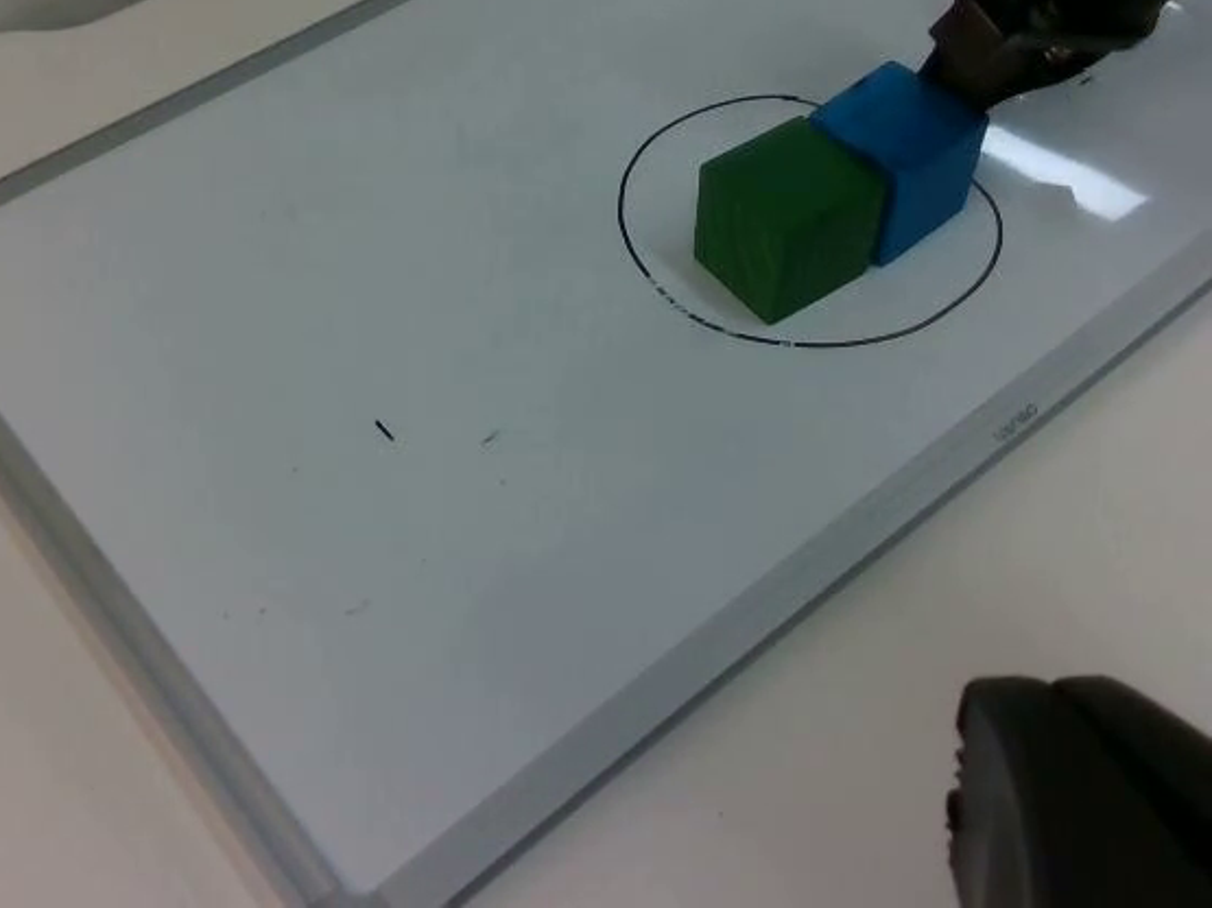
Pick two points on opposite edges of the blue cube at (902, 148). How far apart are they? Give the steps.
Actual size ≈ 6.7 cm
Opposite edges: (859, 82), (949, 218)
Apparent size = √((949 - 859)² + (218 - 82)²) = 163 px
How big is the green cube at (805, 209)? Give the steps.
Actual size ≈ 7.7 cm
Opposite edges: (700, 263), (881, 172)
Apparent size = √((881 - 700)² + (263 - 172)²) = 203 px
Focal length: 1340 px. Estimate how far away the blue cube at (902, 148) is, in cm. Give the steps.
Depth = focal length · actual size / apparent size = 1340 · 6.7 / 163 = 55.1 cm
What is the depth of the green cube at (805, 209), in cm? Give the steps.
Depth = focal length · actual size / apparent size = 1340 · 7.7 / 203 = 50.8 cm
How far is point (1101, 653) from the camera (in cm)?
42.7
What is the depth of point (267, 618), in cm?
45.3
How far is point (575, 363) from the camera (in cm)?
51.9
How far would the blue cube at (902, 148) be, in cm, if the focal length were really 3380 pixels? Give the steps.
Depth = focal length · actual size / apparent size = 3380 · 6.7 / 163 = 138.9 cm
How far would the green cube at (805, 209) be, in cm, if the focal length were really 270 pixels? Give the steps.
Depth = focal length · actual size / apparent size = 270 · 7.7 / 203 = 10.2 cm
